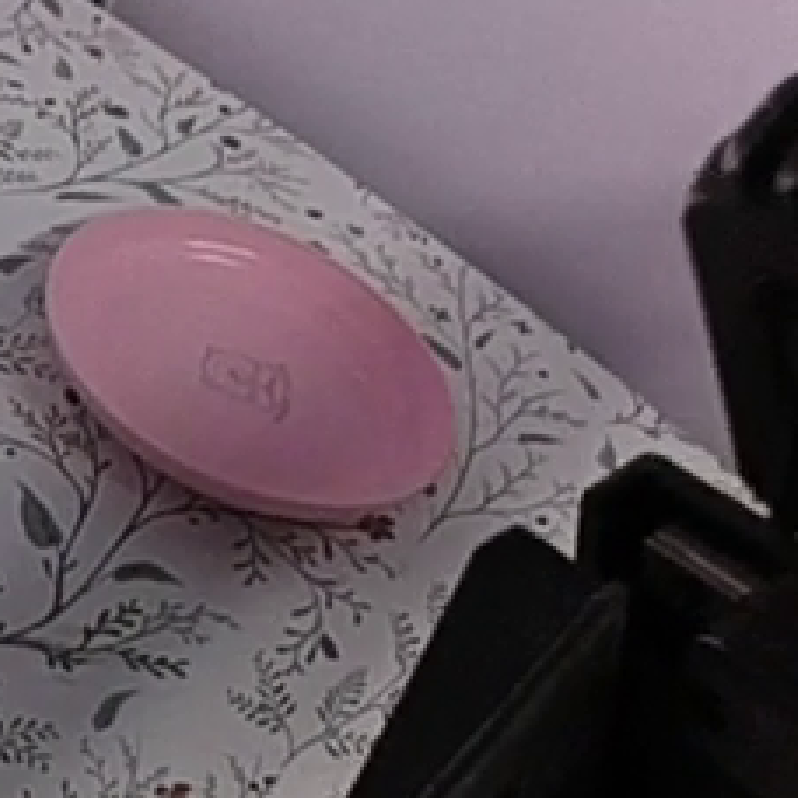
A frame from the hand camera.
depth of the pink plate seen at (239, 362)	55.1 cm
